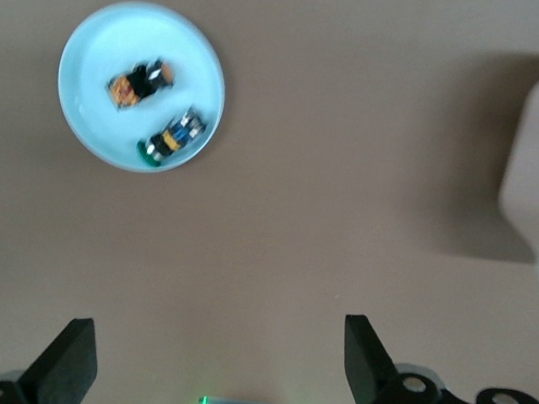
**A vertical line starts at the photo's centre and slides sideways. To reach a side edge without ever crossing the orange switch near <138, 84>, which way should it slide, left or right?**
right

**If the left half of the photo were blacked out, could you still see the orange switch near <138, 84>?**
no

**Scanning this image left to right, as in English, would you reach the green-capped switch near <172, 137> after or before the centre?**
before

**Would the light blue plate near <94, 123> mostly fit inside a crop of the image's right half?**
no

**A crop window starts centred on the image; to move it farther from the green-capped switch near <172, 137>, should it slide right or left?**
right

